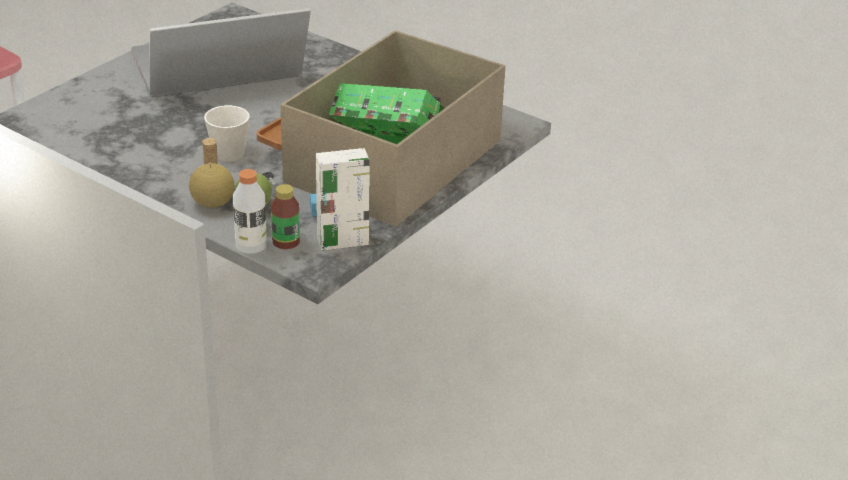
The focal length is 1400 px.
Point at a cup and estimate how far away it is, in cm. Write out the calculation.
Location: (228, 131)
Edge pixels: (209, 134), (246, 134)
Apparent span = 246 - 209 = 37 px
Real span: about 7.1 cm
Distance = focal length * real span / apparent span = 1400 * 7.1 / 37 = 268.6 cm
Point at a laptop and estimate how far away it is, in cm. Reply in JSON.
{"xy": [223, 52], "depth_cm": 287.9}
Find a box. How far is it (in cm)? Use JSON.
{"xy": [383, 109], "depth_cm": 263.9}
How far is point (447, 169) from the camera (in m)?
2.665
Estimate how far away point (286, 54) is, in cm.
294.8
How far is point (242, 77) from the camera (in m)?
2.968
